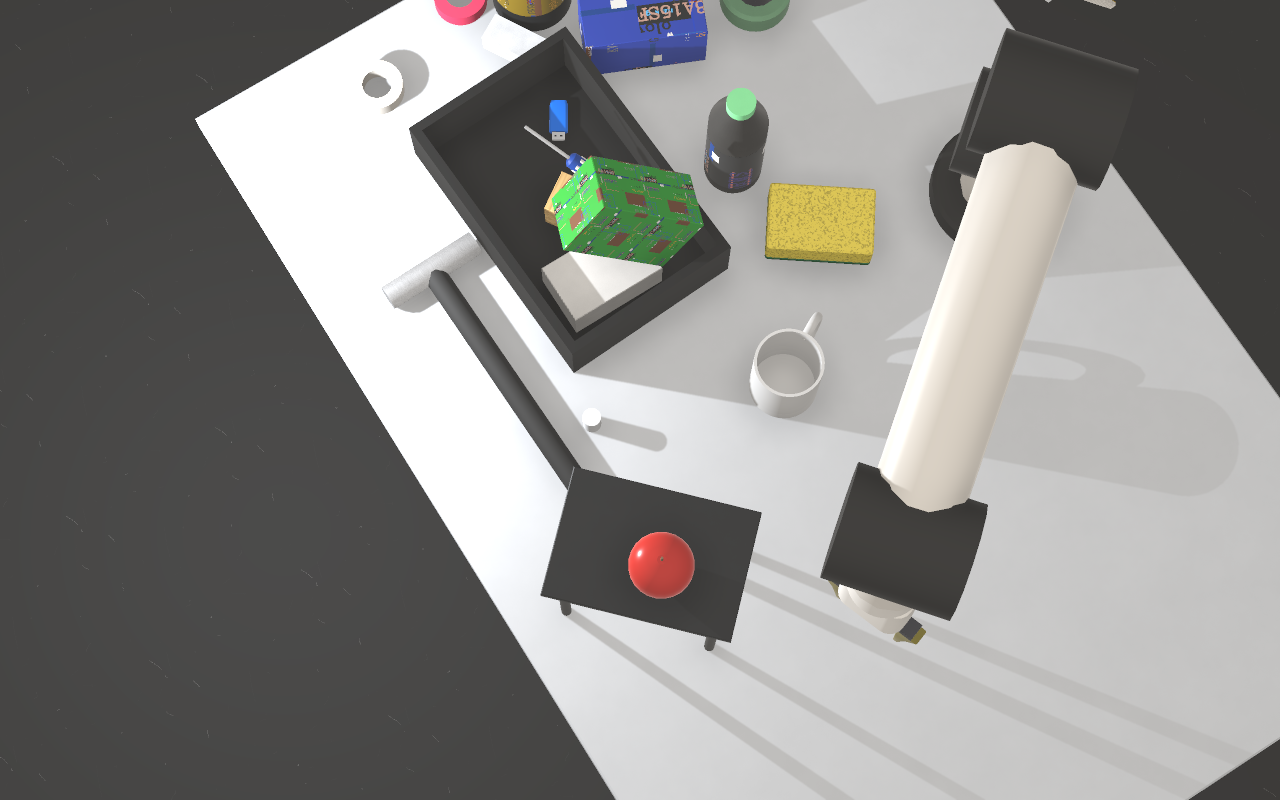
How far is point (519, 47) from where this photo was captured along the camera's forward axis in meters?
2.430

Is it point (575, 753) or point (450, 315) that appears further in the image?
point (575, 753)

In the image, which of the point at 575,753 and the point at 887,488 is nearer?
the point at 887,488

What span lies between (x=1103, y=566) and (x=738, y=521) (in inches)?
16.27

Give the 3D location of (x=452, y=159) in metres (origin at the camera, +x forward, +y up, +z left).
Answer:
(2.426, 0.259, 0.202)

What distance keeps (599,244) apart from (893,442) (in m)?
0.479

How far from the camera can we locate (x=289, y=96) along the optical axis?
2.445m

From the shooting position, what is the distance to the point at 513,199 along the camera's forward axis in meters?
2.415

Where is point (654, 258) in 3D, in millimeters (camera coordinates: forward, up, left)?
(2334, 147, -15)

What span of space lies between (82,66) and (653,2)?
4.033 ft

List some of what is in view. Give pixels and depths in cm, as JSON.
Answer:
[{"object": "sponge", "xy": [820, 223], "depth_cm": 237.2}, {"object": "box", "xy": [596, 285], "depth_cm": 234.3}]

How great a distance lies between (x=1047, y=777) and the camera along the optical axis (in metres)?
2.271

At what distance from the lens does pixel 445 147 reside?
7.969 ft

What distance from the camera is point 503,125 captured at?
7.990ft

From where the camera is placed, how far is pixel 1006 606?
231.4 centimetres

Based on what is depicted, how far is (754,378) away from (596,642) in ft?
1.032

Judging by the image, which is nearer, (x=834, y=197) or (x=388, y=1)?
(x=834, y=197)

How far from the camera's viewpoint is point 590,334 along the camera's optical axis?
2.304m
